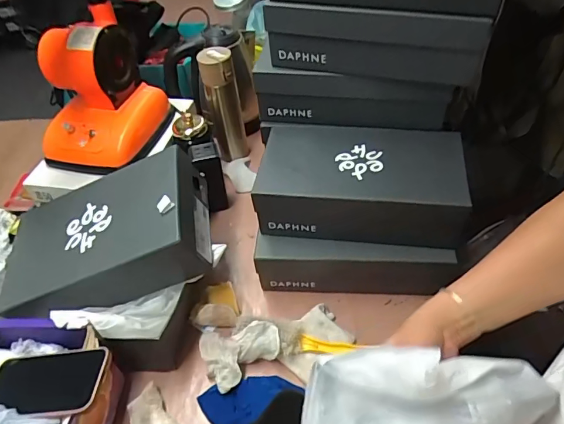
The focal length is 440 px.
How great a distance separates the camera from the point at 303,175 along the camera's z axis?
2.088ft

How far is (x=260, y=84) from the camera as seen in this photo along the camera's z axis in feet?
2.238

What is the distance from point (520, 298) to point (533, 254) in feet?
0.150

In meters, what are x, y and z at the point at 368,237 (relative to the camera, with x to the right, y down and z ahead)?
(0.129, 0.038, 0.663)

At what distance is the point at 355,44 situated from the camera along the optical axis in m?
0.612

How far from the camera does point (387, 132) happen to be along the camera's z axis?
70.3 cm

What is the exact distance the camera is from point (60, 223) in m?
0.678

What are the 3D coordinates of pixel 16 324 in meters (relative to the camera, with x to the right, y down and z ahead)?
(-0.322, 0.136, 0.543)

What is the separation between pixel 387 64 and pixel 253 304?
0.425 metres

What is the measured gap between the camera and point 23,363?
540 millimetres

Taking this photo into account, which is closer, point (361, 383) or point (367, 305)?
point (361, 383)

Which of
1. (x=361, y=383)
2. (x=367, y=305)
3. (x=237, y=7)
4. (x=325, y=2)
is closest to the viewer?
(x=361, y=383)

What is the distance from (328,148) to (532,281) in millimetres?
347

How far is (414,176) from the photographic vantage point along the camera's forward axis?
0.622 metres

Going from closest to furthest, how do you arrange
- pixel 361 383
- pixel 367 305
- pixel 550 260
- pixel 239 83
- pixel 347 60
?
pixel 361 383 < pixel 550 260 < pixel 347 60 < pixel 367 305 < pixel 239 83

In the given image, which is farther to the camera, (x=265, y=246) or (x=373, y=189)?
(x=265, y=246)

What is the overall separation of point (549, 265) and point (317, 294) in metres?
0.374

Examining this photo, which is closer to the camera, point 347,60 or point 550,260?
point 550,260

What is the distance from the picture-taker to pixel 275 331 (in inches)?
25.12

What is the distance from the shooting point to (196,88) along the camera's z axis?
2.992ft

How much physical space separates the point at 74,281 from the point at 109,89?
1.180 feet

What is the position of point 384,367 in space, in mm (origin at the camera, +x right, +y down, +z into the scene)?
(86, 130, 370)

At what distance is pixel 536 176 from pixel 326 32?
2.185 feet
